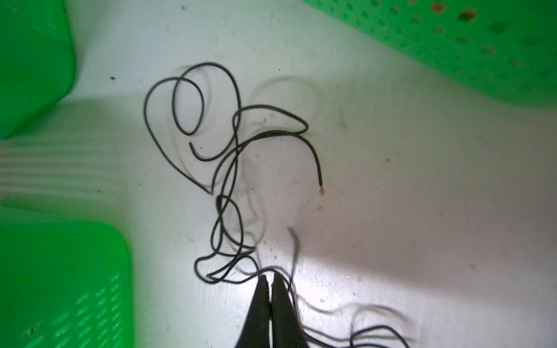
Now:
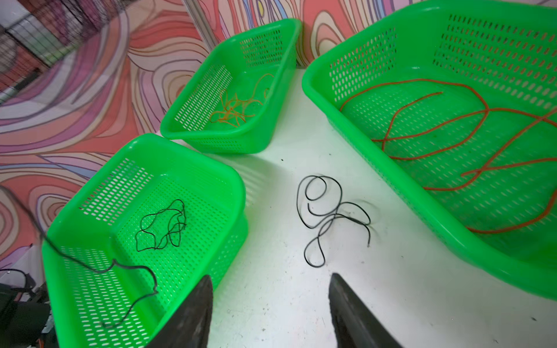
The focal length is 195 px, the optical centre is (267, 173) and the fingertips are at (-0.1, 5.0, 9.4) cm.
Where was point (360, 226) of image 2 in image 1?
[291, 138]
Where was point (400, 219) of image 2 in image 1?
[363, 80]
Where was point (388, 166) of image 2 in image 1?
out of view
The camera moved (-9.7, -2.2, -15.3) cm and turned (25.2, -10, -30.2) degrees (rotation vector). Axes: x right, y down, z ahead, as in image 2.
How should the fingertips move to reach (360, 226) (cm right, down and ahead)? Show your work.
Match in image 1: (291, 138)
Lens distortion: small
Corrected for the turn = (291, 138) rotated by (-25.2, 10, 30.2) degrees = (319, 250)
Disparity in x = 319 - 360 = -41 px
Pixels from centre = 319 - 267 = 52 px
Depth = (focal length * move right - pixels from centre * move ahead) / disparity = (195 * (-9.7) - 52 * (-15.3)) / (-41) = (-1891.5 - (-795.6)) / (-41) = -1095.9 / (-41) = 26.7 cm
Right of the camera ≈ 12.8 cm
Down from the camera ≈ 6.8 cm
From the fingertips = (right, down, depth) - fingertips = (12.8, 6.8, 26.7) - (-0.1, 5.0, 9.4) = (12.9, 1.8, 17.3) cm
Is that point where the fingertips would close? no
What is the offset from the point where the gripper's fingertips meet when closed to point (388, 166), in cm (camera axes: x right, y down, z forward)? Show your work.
Match in image 1: out of view, so can't triangulate
Depth ≈ 19.6 cm
Right of the camera = (x - centre x) * depth / focal length = (388 - 267) * 19.6 / 195 = 12.2 cm
Down from the camera = (y - centre y) * depth / focal length = (166 - 173) * 19.6 / 195 = -0.7 cm
From the fingertips = (right, down, depth) - fingertips = (12.2, -0.7, 19.6) - (-0.1, 5.0, 9.4) = (12.3, -5.7, 10.2) cm
Is that point where the fingertips would close? no
